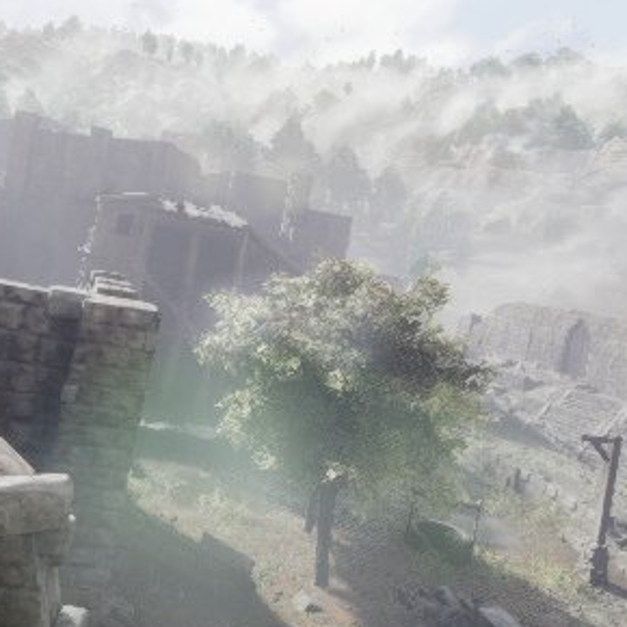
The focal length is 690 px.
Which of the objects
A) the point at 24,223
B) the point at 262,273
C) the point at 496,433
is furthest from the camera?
the point at 24,223

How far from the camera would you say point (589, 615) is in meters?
22.0

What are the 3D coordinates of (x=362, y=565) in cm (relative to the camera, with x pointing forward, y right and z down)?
(2109, 129, 715)

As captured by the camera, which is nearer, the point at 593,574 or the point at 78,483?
the point at 78,483

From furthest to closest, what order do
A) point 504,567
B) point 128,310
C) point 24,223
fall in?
point 24,223 > point 504,567 > point 128,310

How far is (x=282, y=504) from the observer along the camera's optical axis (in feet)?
80.4

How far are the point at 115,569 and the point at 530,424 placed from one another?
3195cm

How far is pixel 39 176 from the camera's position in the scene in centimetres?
4399

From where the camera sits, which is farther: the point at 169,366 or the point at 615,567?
the point at 169,366

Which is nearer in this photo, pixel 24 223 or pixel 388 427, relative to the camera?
pixel 388 427

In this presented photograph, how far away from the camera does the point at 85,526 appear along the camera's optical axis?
1161 cm

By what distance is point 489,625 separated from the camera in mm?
16821

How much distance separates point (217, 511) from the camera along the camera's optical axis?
22.1m

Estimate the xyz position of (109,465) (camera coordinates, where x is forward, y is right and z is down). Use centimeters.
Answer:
(1161, -344, 248)

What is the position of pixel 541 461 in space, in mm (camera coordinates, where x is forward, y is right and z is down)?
(38057, 11679, 7460)

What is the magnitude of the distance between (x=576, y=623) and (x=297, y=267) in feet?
65.0

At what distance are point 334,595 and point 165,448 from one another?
10529 millimetres

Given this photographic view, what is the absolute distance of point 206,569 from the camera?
55.2 feet

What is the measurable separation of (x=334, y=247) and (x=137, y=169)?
834 inches

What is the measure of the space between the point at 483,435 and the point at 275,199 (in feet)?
82.9

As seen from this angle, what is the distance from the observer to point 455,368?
19244 millimetres

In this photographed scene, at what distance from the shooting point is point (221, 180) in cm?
5476

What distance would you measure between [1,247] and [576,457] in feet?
121
